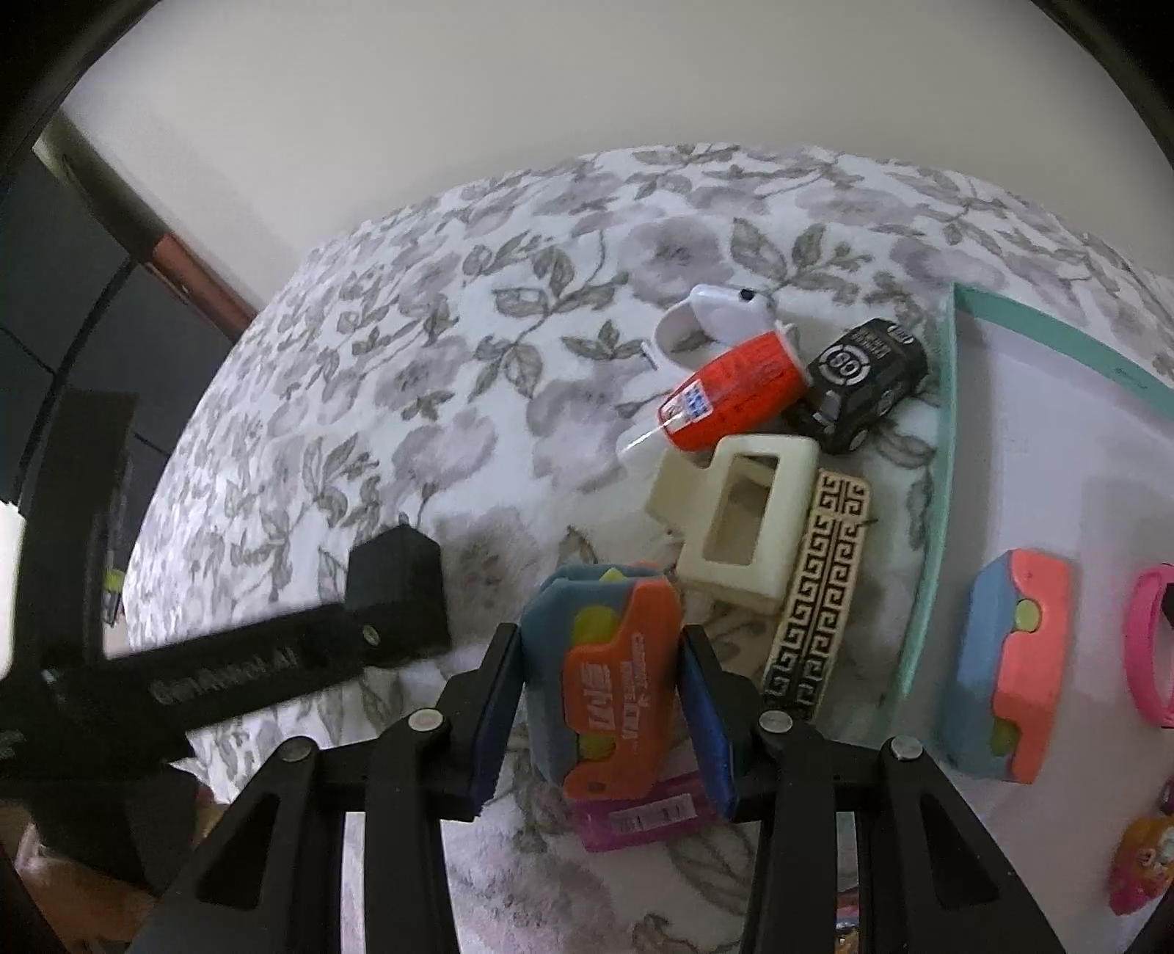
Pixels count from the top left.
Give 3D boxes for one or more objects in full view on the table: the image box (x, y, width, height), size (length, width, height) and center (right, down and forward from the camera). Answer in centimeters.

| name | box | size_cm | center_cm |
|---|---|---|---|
| beige plastic part | [646, 434, 172, 180] | [5.2, 4.7, 2.9] | [4.5, 1.4, 13.8] |

